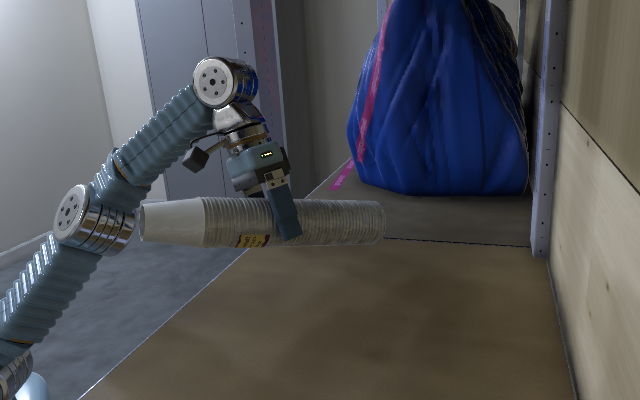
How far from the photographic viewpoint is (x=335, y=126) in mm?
3307

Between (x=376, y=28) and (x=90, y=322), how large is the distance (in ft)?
7.378

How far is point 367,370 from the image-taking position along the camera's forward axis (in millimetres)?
597

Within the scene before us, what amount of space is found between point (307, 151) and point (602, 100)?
9.304ft

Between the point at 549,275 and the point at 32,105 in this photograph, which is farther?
the point at 32,105

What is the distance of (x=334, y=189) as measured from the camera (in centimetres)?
131.8

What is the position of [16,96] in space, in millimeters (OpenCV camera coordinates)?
(-1872, -639, 3111)

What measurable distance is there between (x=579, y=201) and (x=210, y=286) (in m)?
0.560

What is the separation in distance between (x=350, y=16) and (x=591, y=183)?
2.770 meters

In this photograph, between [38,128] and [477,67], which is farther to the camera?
[38,128]

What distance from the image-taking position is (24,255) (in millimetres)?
3192

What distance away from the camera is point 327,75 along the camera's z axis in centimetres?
322.0

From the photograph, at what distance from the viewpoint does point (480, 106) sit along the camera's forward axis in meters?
1.116

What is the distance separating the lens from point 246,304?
0.767 meters

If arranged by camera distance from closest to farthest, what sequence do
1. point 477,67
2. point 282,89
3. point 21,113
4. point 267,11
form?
point 267,11 < point 477,67 < point 282,89 < point 21,113

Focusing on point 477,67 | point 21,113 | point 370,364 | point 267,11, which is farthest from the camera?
point 21,113

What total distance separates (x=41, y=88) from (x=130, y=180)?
9.926 feet

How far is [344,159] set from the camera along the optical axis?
3358 millimetres

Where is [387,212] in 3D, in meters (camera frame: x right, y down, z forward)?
(0.150, 0.028, 1.124)

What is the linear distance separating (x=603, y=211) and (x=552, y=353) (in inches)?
8.96

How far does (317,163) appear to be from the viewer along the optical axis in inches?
135.01

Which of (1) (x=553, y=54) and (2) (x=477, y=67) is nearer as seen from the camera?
(1) (x=553, y=54)

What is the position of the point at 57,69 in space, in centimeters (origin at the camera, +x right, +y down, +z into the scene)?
(-176.7, -87.8, 339.4)
